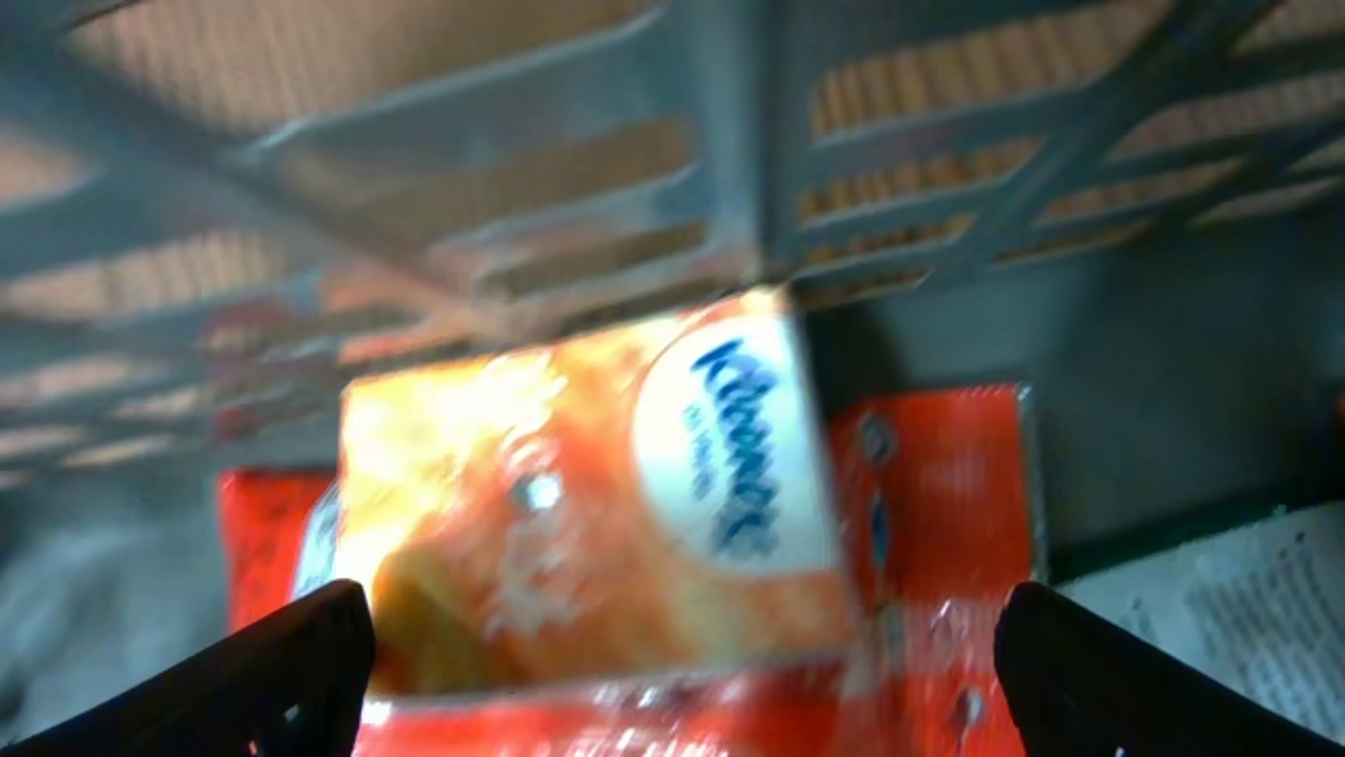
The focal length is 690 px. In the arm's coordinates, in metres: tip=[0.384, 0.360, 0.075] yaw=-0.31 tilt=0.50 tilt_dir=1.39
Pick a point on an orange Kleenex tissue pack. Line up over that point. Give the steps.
Orange Kleenex tissue pack: pixel (591, 539)
Spot straight below the gripper: (670, 620)
Gap right in the image ≈ -0.010 m
Gap up in the image ≈ 0.012 m
Image right, in the arm's axes = (cos(yaw), sin(yaw)) = (cos(-0.31), sin(-0.31)) = (0.952, -0.305)
Image up, in the arm's axes = (-sin(yaw), cos(yaw)) = (0.305, 0.952)
Move = gap right * image right + gap up * image up = -0.010 * (0.952, -0.305) + 0.012 * (0.305, 0.952) = (-0.006, 0.014) m
New position = tip + move = (0.384, 0.360) + (-0.006, 0.014) = (0.378, 0.374) m
Length of the move = sqrt((-0.006)^2 + 0.014^2) = 0.015 m
Already lined up (within 0.02 m)? 0.015 < 0.02, so yes
